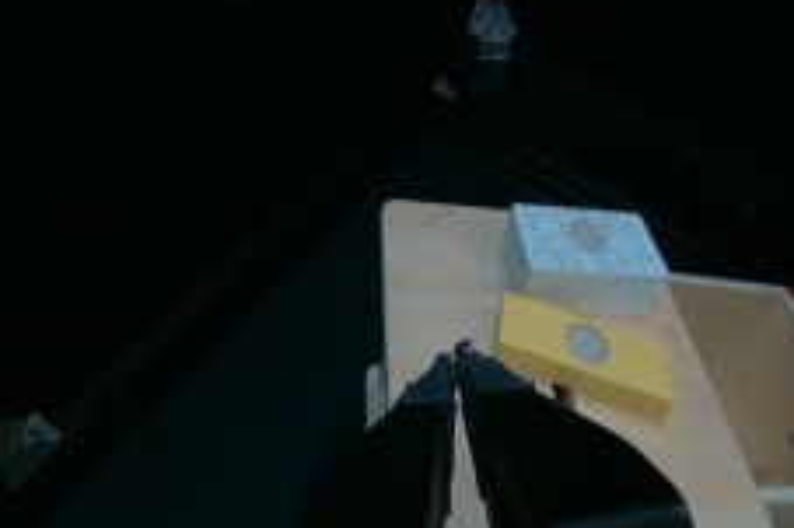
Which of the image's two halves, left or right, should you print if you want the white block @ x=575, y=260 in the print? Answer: Right.
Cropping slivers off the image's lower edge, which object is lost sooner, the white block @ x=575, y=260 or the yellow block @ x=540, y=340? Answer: The yellow block.
